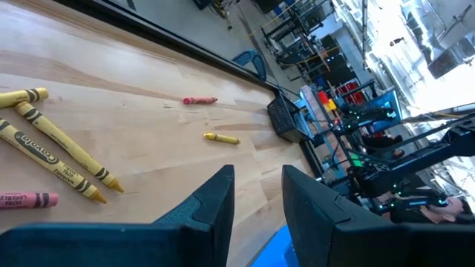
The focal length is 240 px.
The way the yellow crayon @ (27, 110) must go, vertically in the frame, to land at the pink crayon @ (13, 200) is down.
On the horizontal axis of the image, the yellow crayon @ (27, 110) is positioned relative to the gripper on the left.
Horizontal direction the pink crayon @ (13, 200) must be moved in the image to align with the gripper: right.
